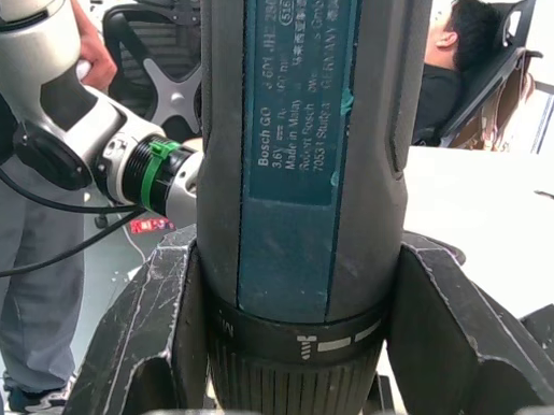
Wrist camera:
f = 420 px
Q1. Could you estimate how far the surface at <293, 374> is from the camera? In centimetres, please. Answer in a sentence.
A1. The camera is separated from the surface at <293, 374> by 7.8 cm.

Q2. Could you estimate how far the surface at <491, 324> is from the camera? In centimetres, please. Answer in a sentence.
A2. The camera is separated from the surface at <491, 324> by 6.3 cm.

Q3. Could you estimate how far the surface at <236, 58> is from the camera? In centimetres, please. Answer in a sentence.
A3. The camera is separated from the surface at <236, 58> by 6.1 cm.

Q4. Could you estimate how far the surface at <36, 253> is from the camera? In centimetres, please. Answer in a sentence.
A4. The camera is separated from the surface at <36, 253> by 71.5 cm.

